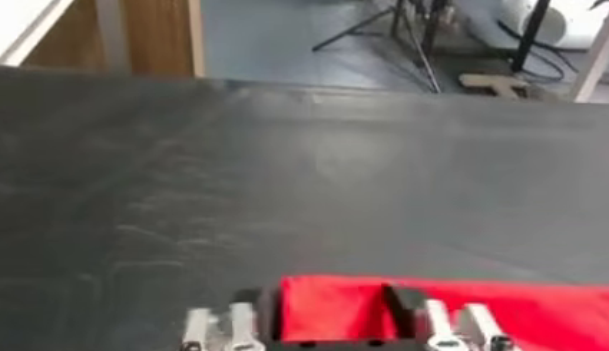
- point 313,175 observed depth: 11.6 inches.
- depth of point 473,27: 106.2 inches.
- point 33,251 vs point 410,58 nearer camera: Point 33,251.
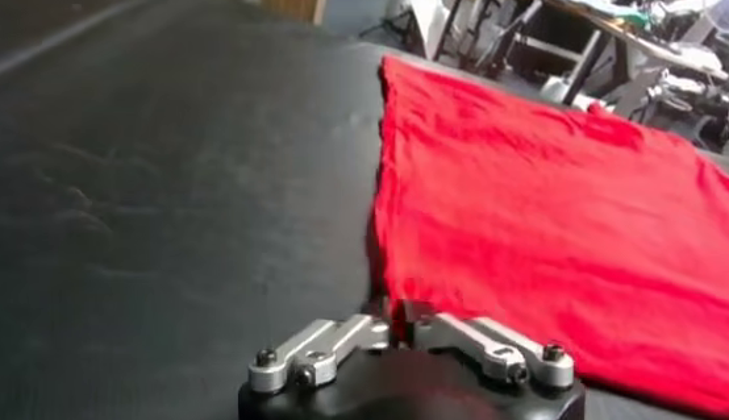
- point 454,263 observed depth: 10.4 inches.
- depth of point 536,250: 11.7 inches.
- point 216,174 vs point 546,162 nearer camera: Point 216,174.
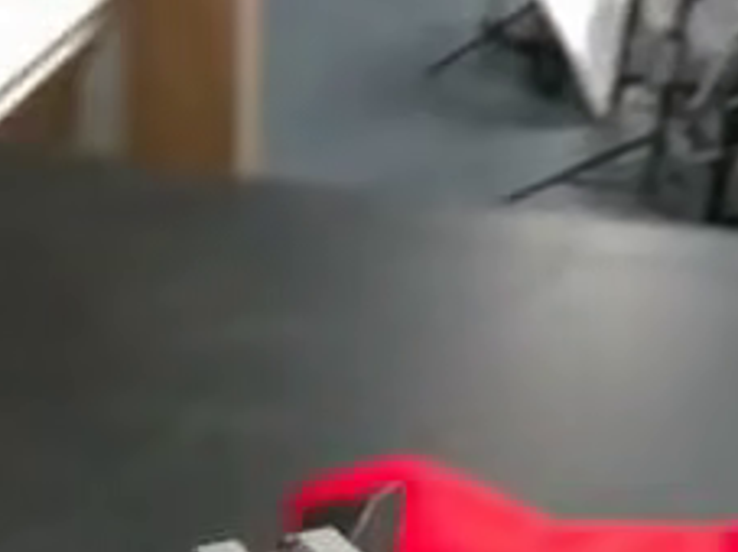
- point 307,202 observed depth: 23.5 inches.
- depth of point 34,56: 33.6 inches.
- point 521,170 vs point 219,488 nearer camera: Point 219,488.
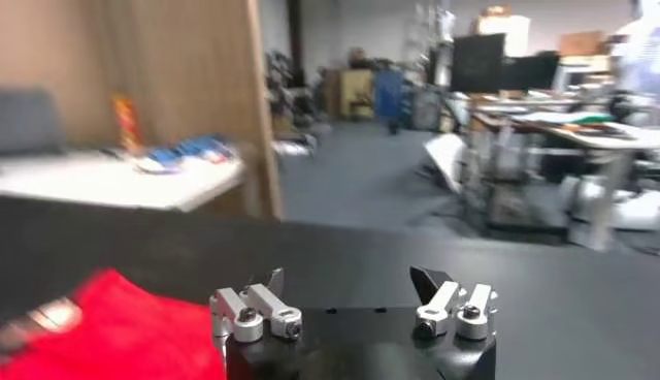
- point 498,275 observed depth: 18.9 inches.
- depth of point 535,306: 16.3 inches.
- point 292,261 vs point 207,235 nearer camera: Point 292,261.
